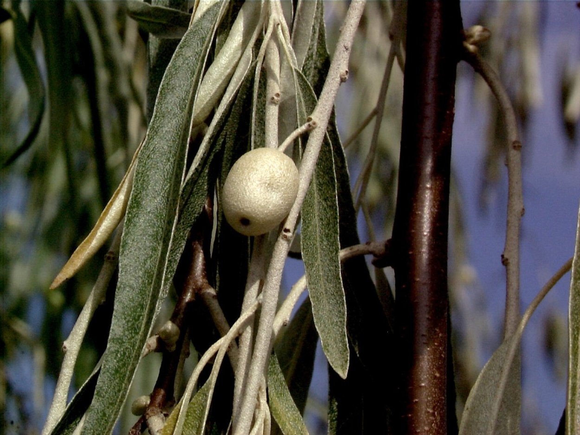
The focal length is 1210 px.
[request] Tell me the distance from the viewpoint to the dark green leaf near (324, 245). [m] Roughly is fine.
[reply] about 0.18m
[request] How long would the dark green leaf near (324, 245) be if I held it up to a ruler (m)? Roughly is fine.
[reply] about 0.05m
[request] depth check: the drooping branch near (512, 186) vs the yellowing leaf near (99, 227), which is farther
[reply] the drooping branch
